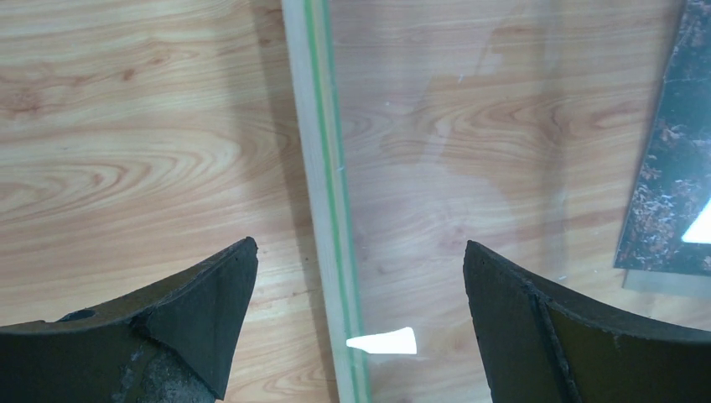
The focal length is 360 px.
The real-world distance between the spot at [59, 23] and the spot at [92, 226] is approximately 0.138 metres.
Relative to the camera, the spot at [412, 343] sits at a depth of 0.338 metres.
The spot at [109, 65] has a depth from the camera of 0.246 metres.
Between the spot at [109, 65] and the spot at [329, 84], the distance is 0.151 metres.
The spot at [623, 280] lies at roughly 0.371 metres from the camera.
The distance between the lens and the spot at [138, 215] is 0.269 metres.
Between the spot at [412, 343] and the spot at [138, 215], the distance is 0.256 metres.
